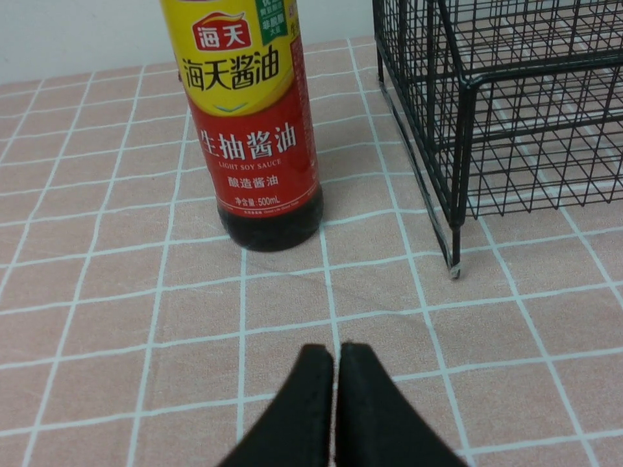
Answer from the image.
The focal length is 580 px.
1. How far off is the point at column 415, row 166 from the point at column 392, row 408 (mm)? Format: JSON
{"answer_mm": 319}
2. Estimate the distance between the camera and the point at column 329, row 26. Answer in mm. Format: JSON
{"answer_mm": 551}
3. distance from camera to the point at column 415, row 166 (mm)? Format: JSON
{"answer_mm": 394}
